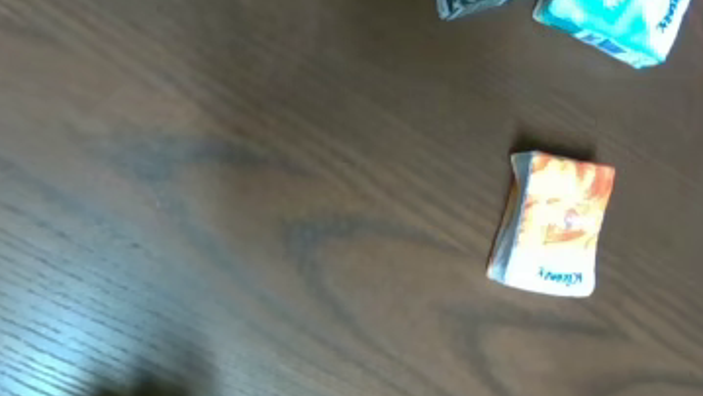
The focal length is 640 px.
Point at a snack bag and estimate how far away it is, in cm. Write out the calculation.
Location: (562, 189)
Opposite edges: (538, 290), (564, 160)
Span in pixels = sqrt((564 - 538)^2 + (290 - 160)^2) = 133 px
True span ≈ 7.1 cm
Distance from the camera = focal length * true span / span in pixels = 640 * 7.1 / 133 = 34.2 cm
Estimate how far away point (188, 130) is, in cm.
33.4
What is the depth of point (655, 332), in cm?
39.0
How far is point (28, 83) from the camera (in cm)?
31.9
